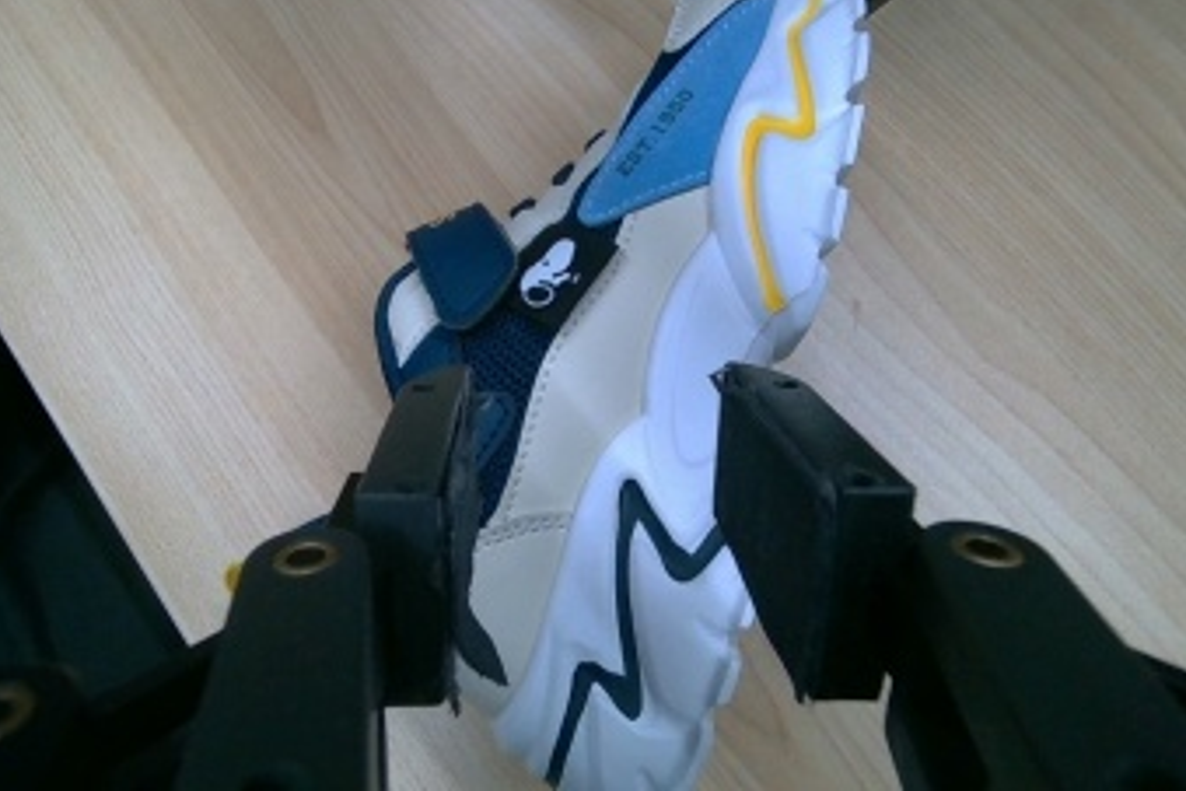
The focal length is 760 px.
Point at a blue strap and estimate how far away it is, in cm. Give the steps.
Position in the image: (460, 246)
Edge pixels: (425, 286), (511, 247)
Apparent size = √((511 − 425)² + (286 − 247)²) = 94 px
True size ≈ 2.1 cm
Depth = focal length × true size ÷ apparent size = 760 × 2.1 ÷ 94 = 17.0 cm
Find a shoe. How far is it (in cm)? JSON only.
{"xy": [645, 278], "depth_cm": 15.9}
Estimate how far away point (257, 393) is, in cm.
23.5
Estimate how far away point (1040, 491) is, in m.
0.23
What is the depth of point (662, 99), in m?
0.17
